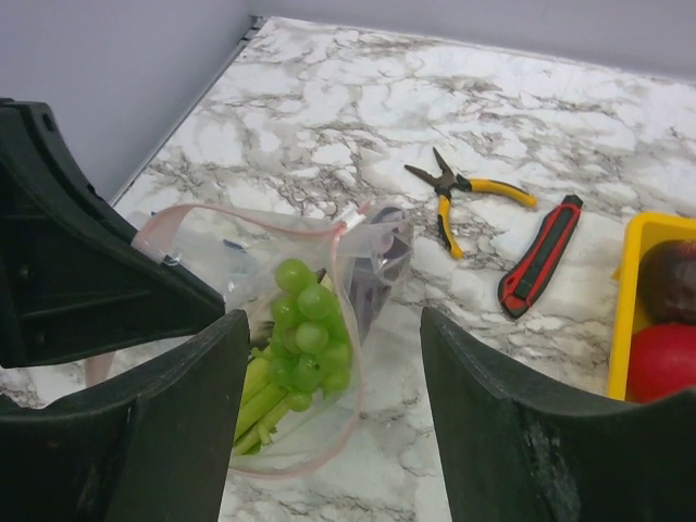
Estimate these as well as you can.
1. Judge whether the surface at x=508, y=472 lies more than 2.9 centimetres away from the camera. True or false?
True.
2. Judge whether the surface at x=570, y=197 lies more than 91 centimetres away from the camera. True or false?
False.
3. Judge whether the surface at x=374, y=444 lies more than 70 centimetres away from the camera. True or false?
False.
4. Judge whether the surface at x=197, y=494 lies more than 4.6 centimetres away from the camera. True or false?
True.
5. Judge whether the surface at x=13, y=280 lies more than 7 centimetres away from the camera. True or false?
True.
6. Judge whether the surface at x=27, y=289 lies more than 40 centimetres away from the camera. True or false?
False.
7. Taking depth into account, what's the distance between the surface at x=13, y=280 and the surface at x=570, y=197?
Approx. 48.9 centimetres.
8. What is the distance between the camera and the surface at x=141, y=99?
Approx. 65.5 centimetres.
